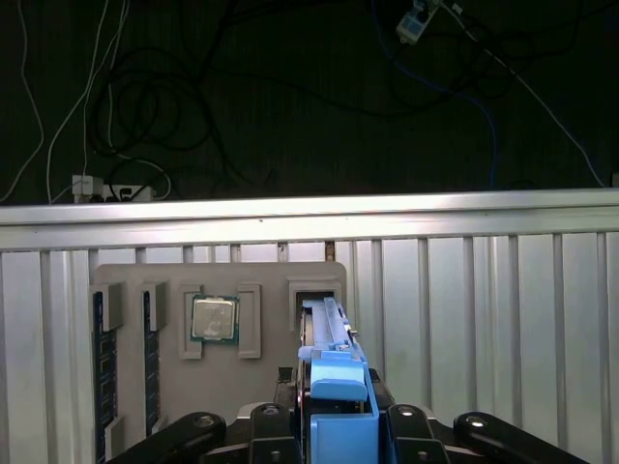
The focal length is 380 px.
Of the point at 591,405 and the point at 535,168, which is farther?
the point at 535,168

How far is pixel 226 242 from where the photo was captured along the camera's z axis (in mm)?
321

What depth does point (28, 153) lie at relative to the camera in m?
1.137

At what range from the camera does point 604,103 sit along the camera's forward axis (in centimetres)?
118.4

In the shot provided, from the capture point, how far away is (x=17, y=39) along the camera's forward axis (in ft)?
3.731

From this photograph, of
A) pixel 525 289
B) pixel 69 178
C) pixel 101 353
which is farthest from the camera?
pixel 69 178

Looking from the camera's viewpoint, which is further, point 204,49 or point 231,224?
point 204,49

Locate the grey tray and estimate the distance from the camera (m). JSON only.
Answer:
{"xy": [266, 275], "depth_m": 0.313}

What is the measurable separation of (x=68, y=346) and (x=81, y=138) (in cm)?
103.0

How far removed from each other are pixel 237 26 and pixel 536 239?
3.644 feet

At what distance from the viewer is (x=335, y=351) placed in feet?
0.459

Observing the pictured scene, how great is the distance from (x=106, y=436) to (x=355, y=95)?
3.568 ft

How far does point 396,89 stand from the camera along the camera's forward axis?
1.162 m

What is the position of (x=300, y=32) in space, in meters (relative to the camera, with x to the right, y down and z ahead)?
(-0.028, -0.619, 1.148)

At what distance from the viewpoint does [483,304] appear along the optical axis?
1.077 ft

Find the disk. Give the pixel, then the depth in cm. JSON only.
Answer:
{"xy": [331, 336], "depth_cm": 16.6}

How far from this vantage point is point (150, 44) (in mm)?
1140

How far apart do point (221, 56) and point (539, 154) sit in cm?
102.4

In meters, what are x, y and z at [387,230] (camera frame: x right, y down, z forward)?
(0.066, -0.006, 0.326)
